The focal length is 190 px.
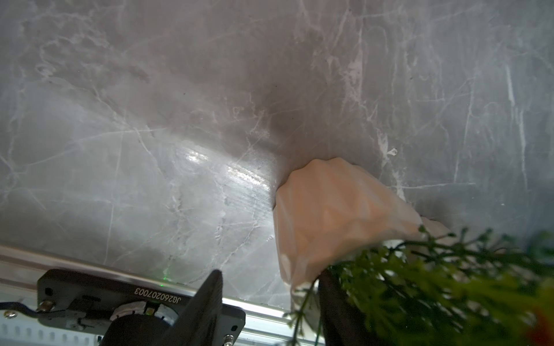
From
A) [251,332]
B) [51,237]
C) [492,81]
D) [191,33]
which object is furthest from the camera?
[251,332]

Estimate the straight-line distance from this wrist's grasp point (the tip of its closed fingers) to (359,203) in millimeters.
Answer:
57

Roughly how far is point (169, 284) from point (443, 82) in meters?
0.286

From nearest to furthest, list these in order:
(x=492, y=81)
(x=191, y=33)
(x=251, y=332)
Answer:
(x=191, y=33)
(x=492, y=81)
(x=251, y=332)

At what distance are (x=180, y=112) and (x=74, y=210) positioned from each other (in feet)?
0.395

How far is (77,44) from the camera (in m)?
0.116

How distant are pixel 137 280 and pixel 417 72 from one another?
11.50 inches

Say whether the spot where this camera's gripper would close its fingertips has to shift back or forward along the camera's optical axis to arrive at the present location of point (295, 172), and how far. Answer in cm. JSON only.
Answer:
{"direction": "forward", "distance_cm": 5.8}

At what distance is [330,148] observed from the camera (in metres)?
0.152

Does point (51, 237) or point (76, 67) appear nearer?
point (76, 67)

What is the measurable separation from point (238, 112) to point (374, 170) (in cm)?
11.8

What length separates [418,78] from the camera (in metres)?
0.137

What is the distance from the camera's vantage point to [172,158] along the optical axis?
0.480 ft

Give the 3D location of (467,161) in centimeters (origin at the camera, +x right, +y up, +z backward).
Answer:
(16.7, 0.6, -16.6)

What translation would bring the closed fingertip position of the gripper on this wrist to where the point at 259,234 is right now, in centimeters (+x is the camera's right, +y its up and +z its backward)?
(-1.1, -0.6, -8.5)

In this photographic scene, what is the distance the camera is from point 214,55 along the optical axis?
0.123 meters

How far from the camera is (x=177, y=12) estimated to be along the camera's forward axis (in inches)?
4.47

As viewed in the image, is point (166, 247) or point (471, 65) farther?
point (166, 247)

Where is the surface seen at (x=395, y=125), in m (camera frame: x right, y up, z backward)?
(0.095, 0.032, -0.149)

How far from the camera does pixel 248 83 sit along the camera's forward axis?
0.131 meters

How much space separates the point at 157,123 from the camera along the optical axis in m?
0.136

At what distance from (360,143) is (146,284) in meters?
0.235

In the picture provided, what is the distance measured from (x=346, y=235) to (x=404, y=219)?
3.1 cm

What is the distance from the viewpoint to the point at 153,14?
113mm

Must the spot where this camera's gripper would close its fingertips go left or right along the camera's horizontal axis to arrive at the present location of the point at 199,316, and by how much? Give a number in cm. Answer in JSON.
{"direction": "left", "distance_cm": 2.4}

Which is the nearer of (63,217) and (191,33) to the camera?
(191,33)

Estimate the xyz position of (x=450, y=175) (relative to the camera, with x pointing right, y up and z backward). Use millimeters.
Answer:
(157, -5, -170)
